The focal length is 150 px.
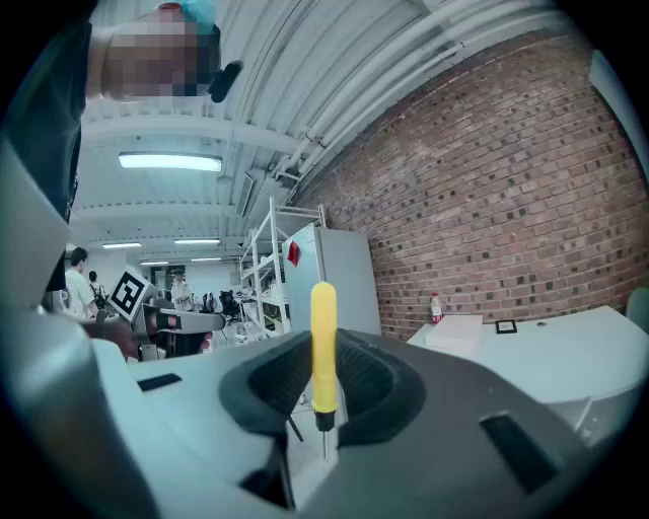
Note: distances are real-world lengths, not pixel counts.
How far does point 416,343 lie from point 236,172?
9.456 feet

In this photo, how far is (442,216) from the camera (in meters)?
0.829

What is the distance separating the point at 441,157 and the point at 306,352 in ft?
4.218

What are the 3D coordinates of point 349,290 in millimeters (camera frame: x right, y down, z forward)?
(174, 229, 1017)

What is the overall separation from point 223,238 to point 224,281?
1338mm

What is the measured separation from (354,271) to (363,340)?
1.012 m

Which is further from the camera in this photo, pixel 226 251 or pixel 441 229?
pixel 226 251

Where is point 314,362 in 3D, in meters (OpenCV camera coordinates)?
(-0.007, 0.079, 0.101)

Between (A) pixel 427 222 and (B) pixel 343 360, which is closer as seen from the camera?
(B) pixel 343 360

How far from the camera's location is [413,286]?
1012mm

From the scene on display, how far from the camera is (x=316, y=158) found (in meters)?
1.561

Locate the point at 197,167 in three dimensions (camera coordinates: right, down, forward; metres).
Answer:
(-1.375, -0.971, 1.240)

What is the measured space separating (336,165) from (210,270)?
453.8 cm

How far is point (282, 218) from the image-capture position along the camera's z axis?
1.535m

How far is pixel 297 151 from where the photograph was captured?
144.2 centimetres

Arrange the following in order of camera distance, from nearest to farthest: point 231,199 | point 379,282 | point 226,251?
point 379,282 < point 231,199 < point 226,251

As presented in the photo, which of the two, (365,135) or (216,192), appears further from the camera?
(216,192)

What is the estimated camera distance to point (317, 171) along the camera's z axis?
1.914 meters

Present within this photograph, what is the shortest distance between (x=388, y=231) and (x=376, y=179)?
1.570 ft

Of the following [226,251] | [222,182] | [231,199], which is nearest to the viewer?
[222,182]

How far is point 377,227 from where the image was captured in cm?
124.7

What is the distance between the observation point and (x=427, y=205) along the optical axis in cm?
90.5

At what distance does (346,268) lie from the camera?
1040mm
